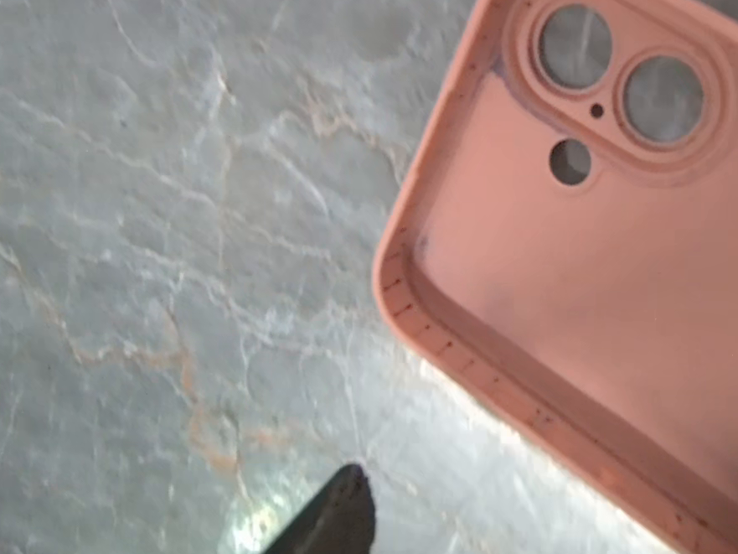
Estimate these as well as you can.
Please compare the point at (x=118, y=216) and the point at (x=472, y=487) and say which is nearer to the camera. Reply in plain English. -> Of the point at (x=472, y=487) and the point at (x=118, y=216), the one nearer the lens is the point at (x=472, y=487).
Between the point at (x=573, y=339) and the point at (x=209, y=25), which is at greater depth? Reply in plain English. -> Comparing the point at (x=209, y=25) and the point at (x=573, y=339), the more distant object is the point at (x=209, y=25).
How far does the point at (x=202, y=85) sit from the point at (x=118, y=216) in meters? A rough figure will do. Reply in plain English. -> The estimated distance from the point at (x=202, y=85) to the point at (x=118, y=216) is 0.04 m.
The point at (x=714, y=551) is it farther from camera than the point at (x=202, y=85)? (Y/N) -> N
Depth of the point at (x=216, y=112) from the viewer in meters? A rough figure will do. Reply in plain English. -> In camera coordinates, the point at (x=216, y=112) has a depth of 0.14 m.
